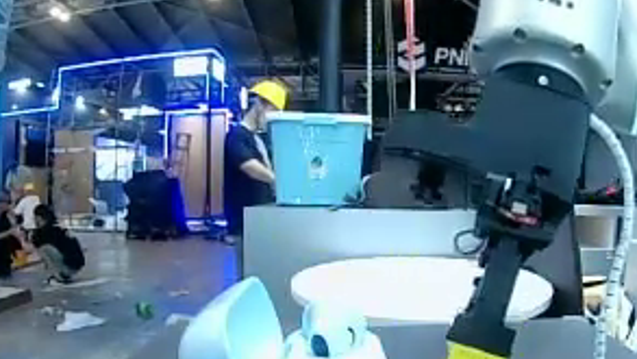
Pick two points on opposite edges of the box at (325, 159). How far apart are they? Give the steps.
Physical size ~ 30.2 cm
Endpoints: (275, 159), (361, 159)
Apparent size = 361 - 275 = 86 px
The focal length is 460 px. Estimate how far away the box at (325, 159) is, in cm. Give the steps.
Distance = focal length * physical size / apparent size = 460 * 30.2 / 86 = 161.5 cm
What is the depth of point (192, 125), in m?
5.497
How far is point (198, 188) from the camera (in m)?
5.432
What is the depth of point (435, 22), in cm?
531.8
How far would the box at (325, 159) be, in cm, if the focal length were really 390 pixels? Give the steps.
Distance = focal length * physical size / apparent size = 390 * 30.2 / 86 = 137.0 cm
